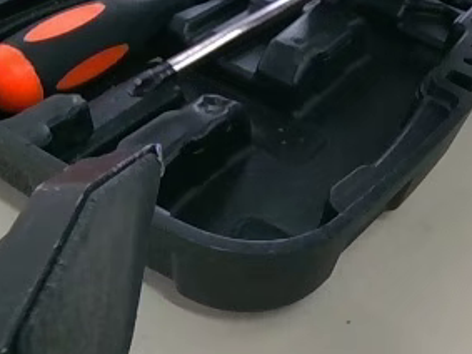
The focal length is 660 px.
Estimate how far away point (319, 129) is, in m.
0.209
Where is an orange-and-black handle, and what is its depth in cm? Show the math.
Location: (82, 40)
Edge pixels: (72, 8), (102, 73)
Span in pixels = sqrt((102 - 72)^2 + (73 - 8)^2) = 72 px
Actual span: about 2.2 cm
Depth = focal length * actual span / span in pixels = 660 * 2.2 / 72 = 20.2 cm
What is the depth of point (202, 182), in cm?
18.1
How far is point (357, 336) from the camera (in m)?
0.158
